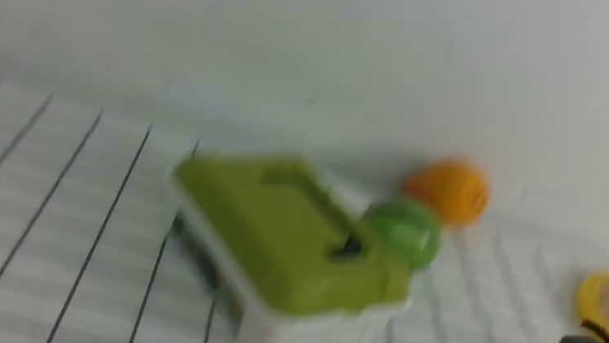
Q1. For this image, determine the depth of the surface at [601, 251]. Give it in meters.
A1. The camera is 0.722 m from the surface at [601, 251].

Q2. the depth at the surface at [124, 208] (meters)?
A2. 0.535 m.

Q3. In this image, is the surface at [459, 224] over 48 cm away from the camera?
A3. yes

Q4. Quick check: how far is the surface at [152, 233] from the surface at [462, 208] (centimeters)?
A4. Roughly 27.4 cm.

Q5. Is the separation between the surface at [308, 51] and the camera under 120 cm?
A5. yes

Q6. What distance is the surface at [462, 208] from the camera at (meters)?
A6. The camera is 0.643 m from the surface at [462, 208].

